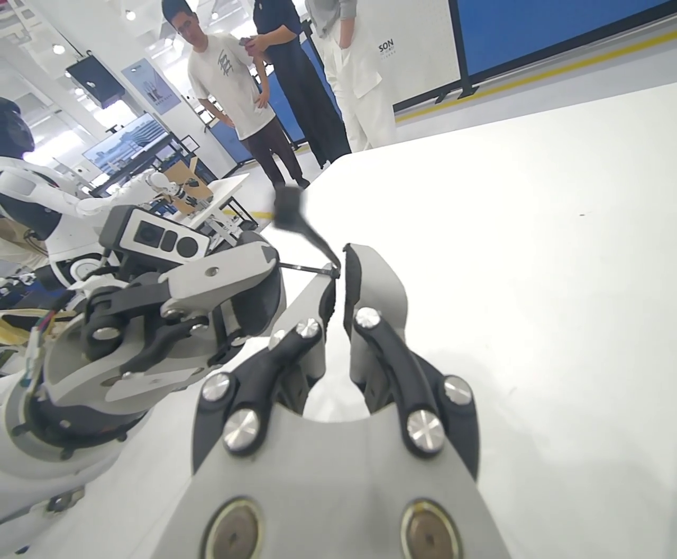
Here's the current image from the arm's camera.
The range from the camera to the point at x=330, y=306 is 10.8 centimetres.
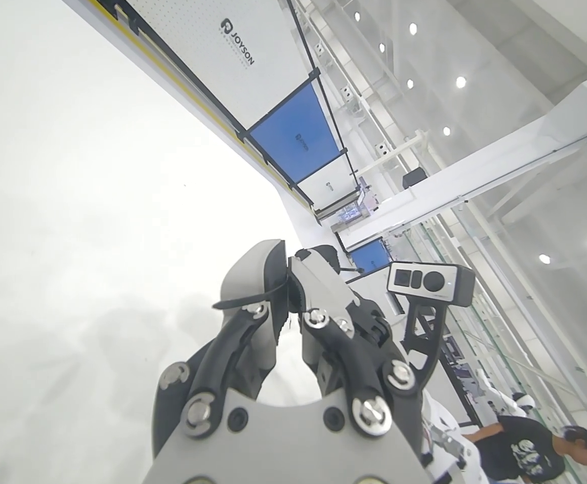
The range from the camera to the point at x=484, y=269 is 430.1 centimetres.
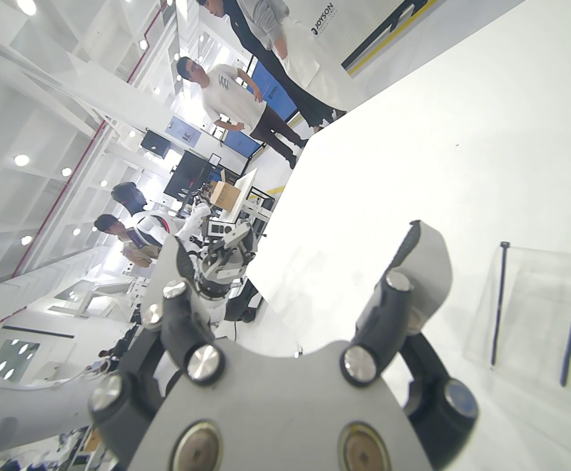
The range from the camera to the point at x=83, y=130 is 397.6 centimetres.
